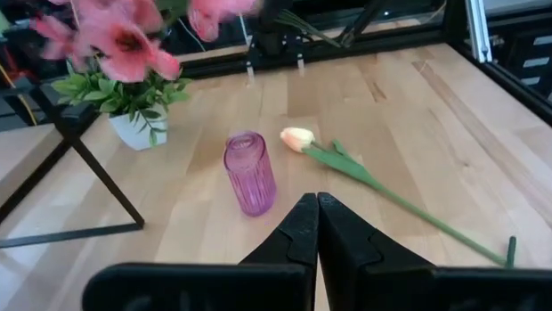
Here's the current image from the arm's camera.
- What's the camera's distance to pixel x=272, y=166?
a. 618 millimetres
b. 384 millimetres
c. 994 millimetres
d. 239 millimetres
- b. 384 millimetres
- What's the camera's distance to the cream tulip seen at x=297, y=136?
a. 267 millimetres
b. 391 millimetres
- b. 391 millimetres
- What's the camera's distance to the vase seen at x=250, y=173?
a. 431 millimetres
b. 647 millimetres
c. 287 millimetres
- c. 287 millimetres
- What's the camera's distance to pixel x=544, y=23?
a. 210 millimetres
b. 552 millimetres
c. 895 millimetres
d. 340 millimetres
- b. 552 millimetres
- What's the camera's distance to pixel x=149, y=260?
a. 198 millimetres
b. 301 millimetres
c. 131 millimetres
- b. 301 millimetres
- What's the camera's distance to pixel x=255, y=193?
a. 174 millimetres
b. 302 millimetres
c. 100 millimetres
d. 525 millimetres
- b. 302 millimetres
